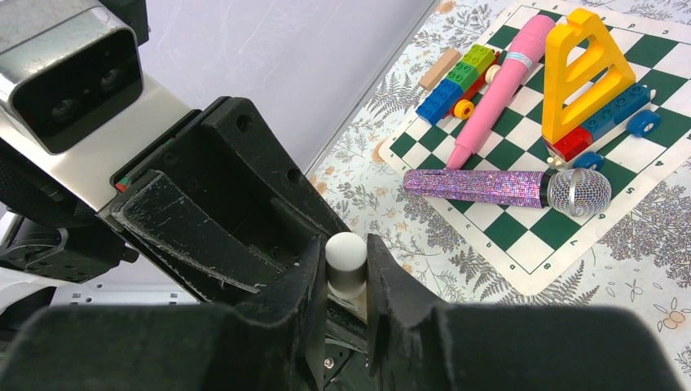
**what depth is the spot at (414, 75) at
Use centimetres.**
About 62.3 cm.

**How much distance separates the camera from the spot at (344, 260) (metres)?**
Around 0.123 m.

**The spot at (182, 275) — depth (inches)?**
Depth: 5.8 in.

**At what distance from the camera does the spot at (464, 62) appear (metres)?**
Roughly 0.498 m from the viewpoint.

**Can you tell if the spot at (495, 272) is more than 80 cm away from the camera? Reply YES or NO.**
NO

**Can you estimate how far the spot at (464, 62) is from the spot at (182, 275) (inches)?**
Best guess: 18.8 in.

